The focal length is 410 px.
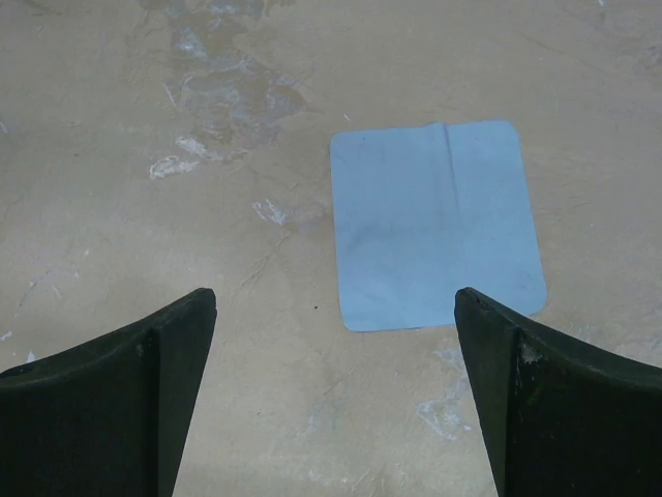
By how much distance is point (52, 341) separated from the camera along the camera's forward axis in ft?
0.860

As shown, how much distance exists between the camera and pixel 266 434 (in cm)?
26.0

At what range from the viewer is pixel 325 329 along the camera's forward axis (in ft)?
0.875

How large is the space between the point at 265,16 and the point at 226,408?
0.887 ft

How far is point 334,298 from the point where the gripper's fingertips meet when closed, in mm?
120

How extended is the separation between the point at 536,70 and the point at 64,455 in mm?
332

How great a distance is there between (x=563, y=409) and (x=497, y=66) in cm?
27.3

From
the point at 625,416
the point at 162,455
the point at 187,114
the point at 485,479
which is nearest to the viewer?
the point at 625,416

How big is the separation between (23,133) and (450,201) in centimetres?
29.5

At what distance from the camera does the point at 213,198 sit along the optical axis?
0.273 m

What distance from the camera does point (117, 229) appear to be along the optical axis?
0.270m

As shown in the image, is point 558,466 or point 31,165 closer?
point 558,466

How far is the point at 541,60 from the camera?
0.942ft

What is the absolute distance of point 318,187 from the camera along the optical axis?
27.5 cm

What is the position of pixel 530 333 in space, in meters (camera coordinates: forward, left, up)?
(0.099, -0.047, -0.020)

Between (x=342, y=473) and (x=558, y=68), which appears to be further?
(x=558, y=68)

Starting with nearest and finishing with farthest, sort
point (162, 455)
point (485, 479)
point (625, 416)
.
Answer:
point (625, 416)
point (162, 455)
point (485, 479)

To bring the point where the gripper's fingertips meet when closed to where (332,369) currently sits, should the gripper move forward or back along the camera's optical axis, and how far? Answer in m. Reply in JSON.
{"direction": "forward", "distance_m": 0.115}

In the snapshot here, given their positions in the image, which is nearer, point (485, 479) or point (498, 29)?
point (485, 479)

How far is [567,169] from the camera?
279 mm

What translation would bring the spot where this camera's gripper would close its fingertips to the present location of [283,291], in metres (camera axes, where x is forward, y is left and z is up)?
(0.119, 0.034, -0.009)

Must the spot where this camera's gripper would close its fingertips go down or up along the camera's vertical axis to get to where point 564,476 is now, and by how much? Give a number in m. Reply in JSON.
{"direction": "down", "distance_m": 0.029}

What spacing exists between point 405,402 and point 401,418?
1.1 cm

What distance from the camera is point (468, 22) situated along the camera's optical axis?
11.37 inches

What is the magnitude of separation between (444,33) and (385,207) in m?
0.134

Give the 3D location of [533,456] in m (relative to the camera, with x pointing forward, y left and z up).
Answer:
(0.092, -0.045, -0.046)

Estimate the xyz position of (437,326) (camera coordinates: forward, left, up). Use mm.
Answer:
(268, -65, -48)
